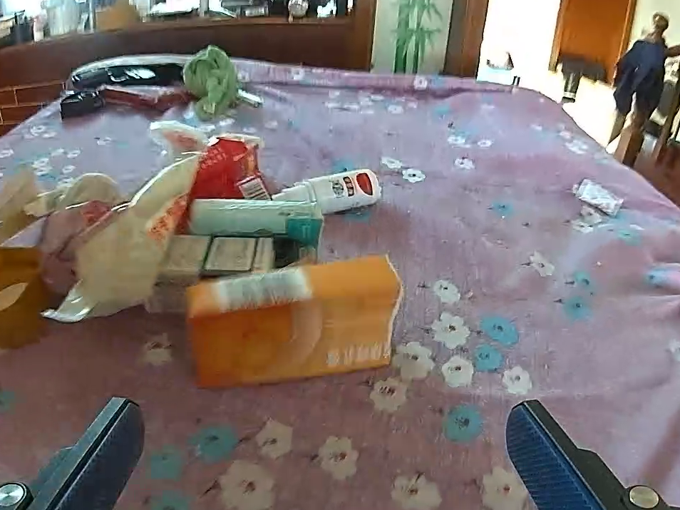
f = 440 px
**Question:** If air were blown at the tub at (x=3, y=295) from the photo's middle outward, which way would the tub at (x=3, y=295) be pushed, right or left?
**Answer:** left

**Question:** Suppose the picture is shown in a mirror. Does the tub at (x=3, y=295) then appear on the left?
**Answer:** no

